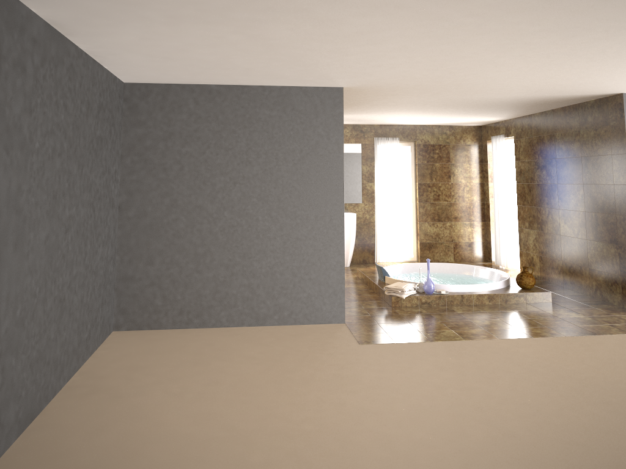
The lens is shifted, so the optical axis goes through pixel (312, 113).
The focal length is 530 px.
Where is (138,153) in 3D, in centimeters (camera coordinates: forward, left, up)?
(546, 181, -42)

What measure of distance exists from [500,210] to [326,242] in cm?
466

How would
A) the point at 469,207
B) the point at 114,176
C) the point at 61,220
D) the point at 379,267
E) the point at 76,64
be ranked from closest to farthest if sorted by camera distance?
1. the point at 61,220
2. the point at 76,64
3. the point at 114,176
4. the point at 379,267
5. the point at 469,207

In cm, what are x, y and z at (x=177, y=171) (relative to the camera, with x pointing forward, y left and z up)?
(549, 141, -61)

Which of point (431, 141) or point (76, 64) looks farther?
point (431, 141)

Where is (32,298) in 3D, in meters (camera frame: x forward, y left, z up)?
(3.25, 1.72, -1.14)

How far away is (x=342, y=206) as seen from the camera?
565cm

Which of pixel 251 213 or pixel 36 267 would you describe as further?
pixel 251 213

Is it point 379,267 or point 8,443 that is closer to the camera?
point 8,443

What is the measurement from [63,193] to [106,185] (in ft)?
3.82

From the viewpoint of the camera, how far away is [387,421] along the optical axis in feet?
10.7

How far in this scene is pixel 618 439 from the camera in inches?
120

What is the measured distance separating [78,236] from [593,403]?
153 inches

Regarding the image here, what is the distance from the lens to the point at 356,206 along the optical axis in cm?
951

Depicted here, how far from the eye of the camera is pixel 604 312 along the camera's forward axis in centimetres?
593

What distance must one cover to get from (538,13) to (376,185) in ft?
21.7

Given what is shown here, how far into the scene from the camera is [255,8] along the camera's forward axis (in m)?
3.14

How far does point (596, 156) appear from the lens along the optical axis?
263 inches

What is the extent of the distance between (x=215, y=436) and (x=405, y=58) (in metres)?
3.04

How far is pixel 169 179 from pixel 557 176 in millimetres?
5374

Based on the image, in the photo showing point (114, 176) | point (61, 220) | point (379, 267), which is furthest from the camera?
point (379, 267)

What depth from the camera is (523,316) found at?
18.9 ft

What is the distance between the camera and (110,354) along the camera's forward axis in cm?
453
